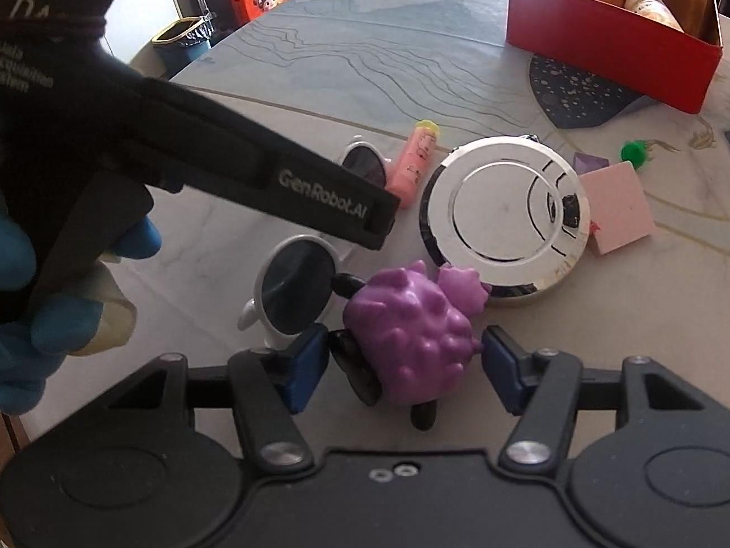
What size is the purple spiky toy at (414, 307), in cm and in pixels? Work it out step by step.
Real size ≈ 4.1 cm
Endpoints: (391, 268), (458, 380)
Size in pixels = √((458 - 391)² + (380 - 268)²) = 131 px
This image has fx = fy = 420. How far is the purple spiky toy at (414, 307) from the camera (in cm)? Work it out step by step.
Depth = focal length · real size / size in pixels = 420 · 4.1 / 131 = 13.1 cm
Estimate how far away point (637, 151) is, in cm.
22.5
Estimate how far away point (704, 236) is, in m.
0.199
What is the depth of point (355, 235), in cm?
11.5
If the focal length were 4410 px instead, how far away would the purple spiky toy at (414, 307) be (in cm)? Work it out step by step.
Depth = focal length · real size / size in pixels = 4410 · 4.1 / 131 = 138.0 cm
